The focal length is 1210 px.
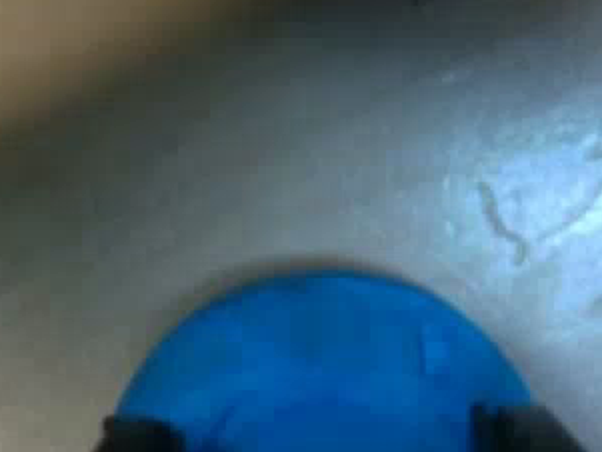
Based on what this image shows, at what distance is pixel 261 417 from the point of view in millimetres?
115

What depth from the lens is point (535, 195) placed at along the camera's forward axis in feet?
0.463

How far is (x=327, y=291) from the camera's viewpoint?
132 mm

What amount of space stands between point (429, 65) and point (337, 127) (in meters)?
0.013

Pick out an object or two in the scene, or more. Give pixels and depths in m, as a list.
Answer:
- tamper (315, 345): 0.123 m

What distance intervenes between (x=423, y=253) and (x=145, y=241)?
3.3 cm

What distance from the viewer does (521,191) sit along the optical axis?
14.1cm

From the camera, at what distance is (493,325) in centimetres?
14.2

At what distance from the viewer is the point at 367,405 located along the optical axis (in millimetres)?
114

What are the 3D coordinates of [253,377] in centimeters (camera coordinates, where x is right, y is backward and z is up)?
(-0.5, -12.3, -1.5)

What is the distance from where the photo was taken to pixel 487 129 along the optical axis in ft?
0.461

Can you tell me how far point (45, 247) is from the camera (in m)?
0.143

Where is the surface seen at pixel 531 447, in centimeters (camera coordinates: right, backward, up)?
(2.0, -10.6, -1.9)

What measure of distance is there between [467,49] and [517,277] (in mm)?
27

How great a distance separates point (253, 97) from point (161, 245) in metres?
0.020

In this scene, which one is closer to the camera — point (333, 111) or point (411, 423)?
point (411, 423)
